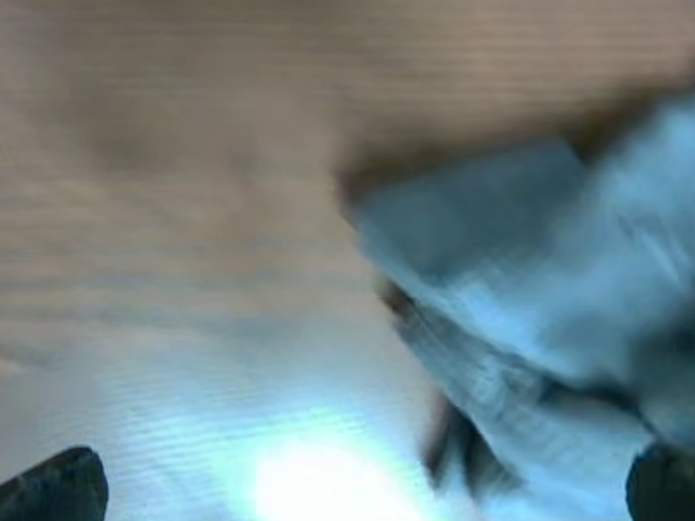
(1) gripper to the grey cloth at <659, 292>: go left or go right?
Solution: right
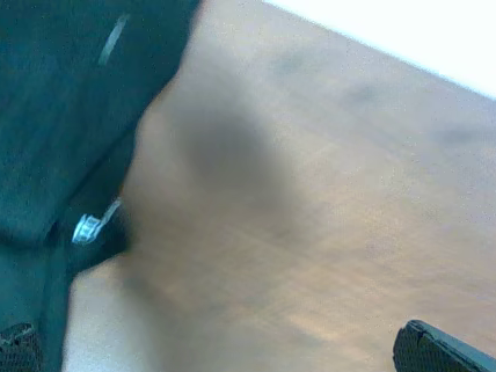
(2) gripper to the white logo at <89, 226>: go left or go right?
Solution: left
